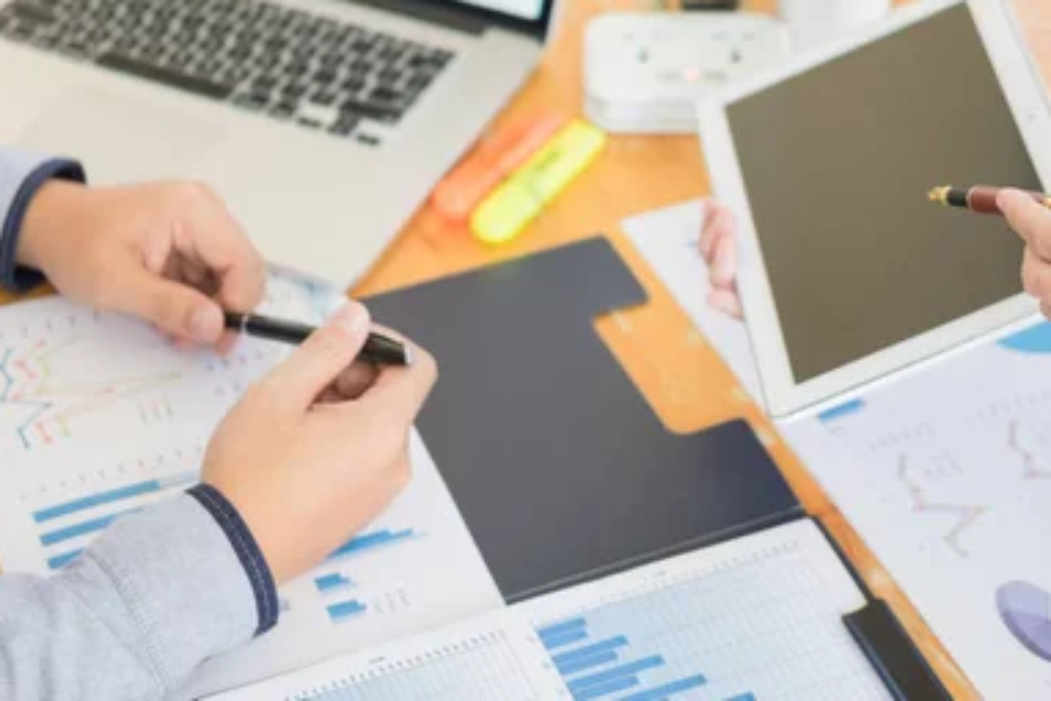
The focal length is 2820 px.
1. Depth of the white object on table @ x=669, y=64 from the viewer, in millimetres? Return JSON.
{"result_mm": 1498}
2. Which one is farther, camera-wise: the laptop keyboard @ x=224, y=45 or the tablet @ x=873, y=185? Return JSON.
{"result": "laptop keyboard"}
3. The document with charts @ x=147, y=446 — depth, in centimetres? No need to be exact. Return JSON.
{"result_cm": 131}
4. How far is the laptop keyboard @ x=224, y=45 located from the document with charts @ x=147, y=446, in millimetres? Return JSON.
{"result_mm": 294}
